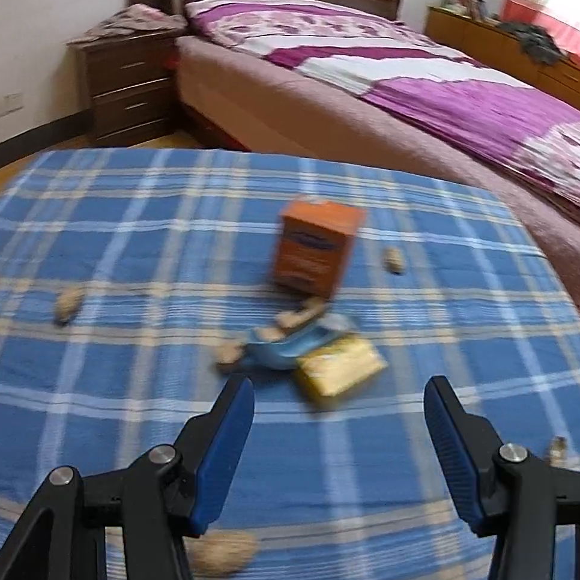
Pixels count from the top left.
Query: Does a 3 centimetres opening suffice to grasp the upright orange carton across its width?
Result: No.
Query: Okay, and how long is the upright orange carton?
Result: About 6.2 centimetres, I think.
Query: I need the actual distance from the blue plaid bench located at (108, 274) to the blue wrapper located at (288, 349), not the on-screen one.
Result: About 13.9 centimetres apart.
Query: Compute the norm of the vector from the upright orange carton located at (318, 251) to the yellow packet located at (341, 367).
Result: The distance is about 7.0 centimetres.
